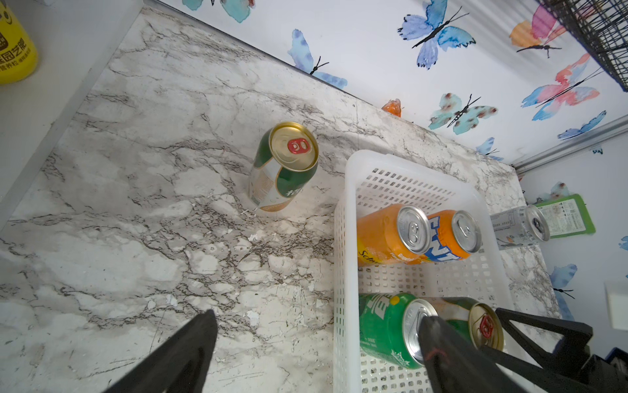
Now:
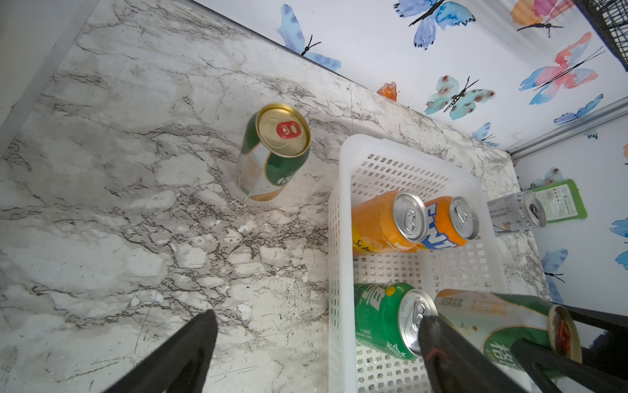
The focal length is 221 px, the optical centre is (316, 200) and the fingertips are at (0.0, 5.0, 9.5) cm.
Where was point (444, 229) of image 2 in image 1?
[446, 242]
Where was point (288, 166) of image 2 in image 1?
[297, 179]
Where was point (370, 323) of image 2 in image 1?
[374, 332]
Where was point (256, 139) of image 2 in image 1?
[269, 154]
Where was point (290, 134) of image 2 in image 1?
[300, 149]
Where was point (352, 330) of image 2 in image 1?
[356, 337]
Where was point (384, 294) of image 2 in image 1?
[388, 303]
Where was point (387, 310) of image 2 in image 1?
[391, 319]
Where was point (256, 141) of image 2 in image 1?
[268, 156]
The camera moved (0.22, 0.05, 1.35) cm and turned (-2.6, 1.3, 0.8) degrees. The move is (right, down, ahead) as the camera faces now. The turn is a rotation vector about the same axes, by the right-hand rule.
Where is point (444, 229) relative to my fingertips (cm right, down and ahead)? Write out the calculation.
Same point in image 1: (446, 242)
Lens distortion: small
With the camera's turn undone = (446, 242) rotated by (2.6, -1.3, -0.8) degrees = (439, 229)
Disparity in x = 439 − 444 = -5 px, too small to triangulate
Depth by eye ≈ 27.4 cm
Right of the camera ≈ 15.8 cm
Down from the camera ≈ 3.4 cm
Offset = (right, down, depth) − fingertips = (15.8, 3.4, 27.4) − (0.0, 5.0, 9.5) = (15.8, -1.6, 17.9) cm
Between the fingers? no
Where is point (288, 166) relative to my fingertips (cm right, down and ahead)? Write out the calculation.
Same point in image 1: (297, 179)
Lens distortion: small
With the camera's turn undone = (297, 179) rotated by (2.6, -1.3, -0.8) degrees = (291, 169)
Disparity in x = 291 − 288 = 3 px, too small to triangulate
Depth by eye ≈ 20.9 cm
Right of the camera ≈ -2.7 cm
Down from the camera ≈ -3.0 cm
Offset = (right, down, depth) − fingertips = (-2.7, -3.0, 20.9) − (0.0, 5.0, 9.5) = (-2.7, -8.0, 11.4) cm
Between the fingers? no
